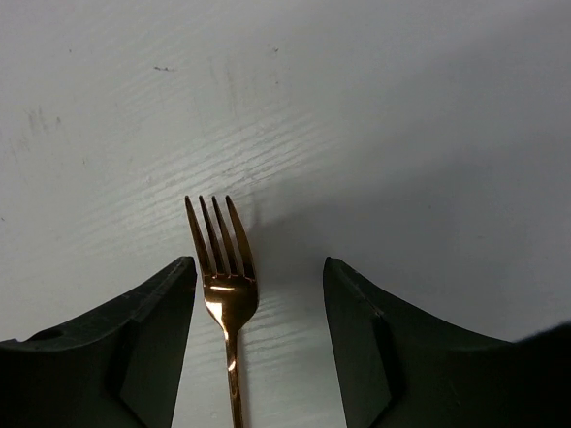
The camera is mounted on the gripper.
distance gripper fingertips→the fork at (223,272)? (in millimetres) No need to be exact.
18
